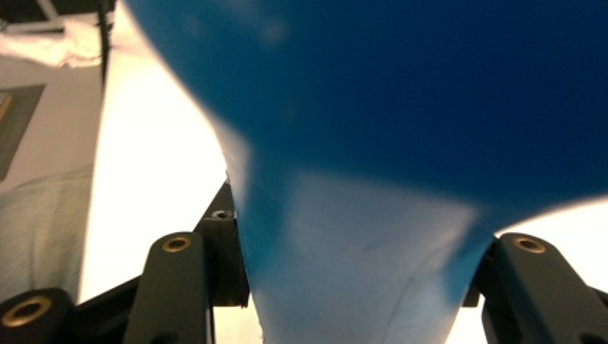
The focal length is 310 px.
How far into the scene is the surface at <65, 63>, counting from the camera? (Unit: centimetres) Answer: Looks like 150.7 centimetres.
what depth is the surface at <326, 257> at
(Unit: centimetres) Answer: I'd say 6.3 centimetres.
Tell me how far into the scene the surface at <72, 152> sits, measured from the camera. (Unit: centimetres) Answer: About 113.7 centimetres.
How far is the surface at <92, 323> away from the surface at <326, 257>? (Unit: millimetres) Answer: About 49 millimetres.
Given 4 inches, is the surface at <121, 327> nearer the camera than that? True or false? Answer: true
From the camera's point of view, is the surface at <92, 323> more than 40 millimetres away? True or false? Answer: true
